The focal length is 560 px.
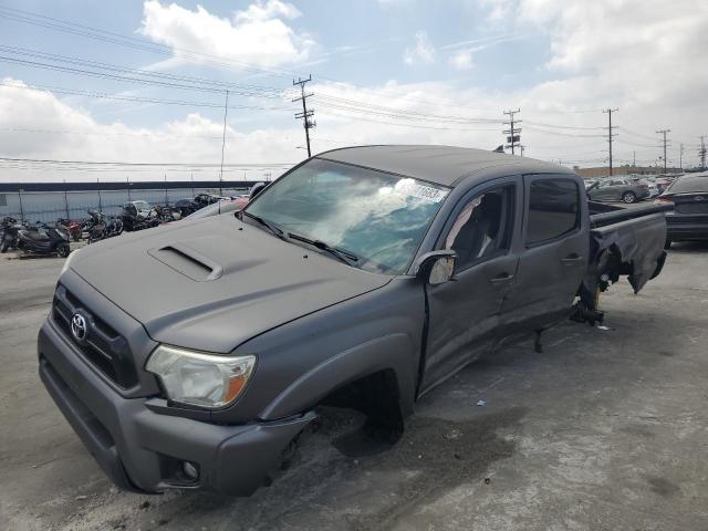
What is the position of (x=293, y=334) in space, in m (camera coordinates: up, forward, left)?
(-0.29, 2.32, 0.25)

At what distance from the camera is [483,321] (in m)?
3.59

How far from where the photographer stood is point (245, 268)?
2809 mm

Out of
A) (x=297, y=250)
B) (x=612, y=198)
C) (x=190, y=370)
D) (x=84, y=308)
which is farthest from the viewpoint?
(x=612, y=198)

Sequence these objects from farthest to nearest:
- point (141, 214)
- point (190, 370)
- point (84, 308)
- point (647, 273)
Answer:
1. point (141, 214)
2. point (647, 273)
3. point (84, 308)
4. point (190, 370)

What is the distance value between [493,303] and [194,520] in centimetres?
217

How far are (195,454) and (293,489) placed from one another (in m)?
0.89

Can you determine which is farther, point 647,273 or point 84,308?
point 647,273

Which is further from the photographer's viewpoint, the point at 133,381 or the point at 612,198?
the point at 612,198

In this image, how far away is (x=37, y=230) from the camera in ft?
52.2

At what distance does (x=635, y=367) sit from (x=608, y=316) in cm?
178

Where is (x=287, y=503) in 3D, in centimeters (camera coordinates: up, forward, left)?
(-116, 272, 33)

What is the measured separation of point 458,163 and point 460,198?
1.82ft

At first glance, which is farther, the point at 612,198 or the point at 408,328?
the point at 612,198

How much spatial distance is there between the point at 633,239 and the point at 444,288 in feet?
10.6

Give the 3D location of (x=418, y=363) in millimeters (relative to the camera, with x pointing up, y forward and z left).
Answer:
(-525, 2988, -347)

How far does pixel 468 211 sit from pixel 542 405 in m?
1.55

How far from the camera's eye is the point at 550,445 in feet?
11.0

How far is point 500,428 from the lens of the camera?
357 centimetres

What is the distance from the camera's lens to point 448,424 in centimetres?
363

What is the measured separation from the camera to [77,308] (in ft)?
8.86

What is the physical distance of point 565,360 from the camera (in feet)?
16.2

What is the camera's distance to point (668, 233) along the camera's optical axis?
1077 centimetres
